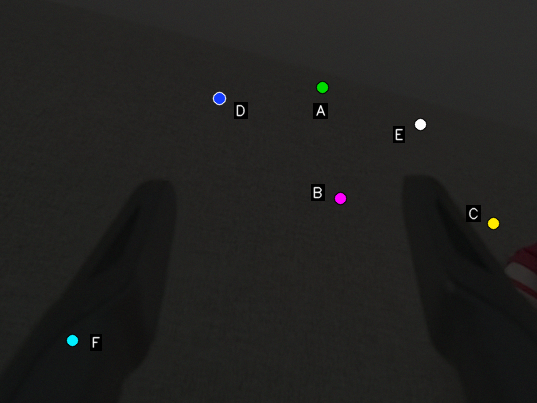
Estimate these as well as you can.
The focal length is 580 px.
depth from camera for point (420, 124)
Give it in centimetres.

Point (420, 124) sits about 36.3 cm away.

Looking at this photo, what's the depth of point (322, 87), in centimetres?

The camera is 37.7 cm from point (322, 87).

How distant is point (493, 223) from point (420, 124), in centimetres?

Roughly 8.6 cm in a straight line.

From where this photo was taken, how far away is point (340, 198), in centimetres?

Looks like 29.6 cm.

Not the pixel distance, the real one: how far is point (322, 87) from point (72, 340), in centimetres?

I'd say 32.1 cm.

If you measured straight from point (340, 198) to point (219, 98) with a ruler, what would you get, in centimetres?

The distance is about 10.1 cm.

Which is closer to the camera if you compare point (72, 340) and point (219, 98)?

The closer one is point (72, 340).

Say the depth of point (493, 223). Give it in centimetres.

Somewhere near 30.5 cm.

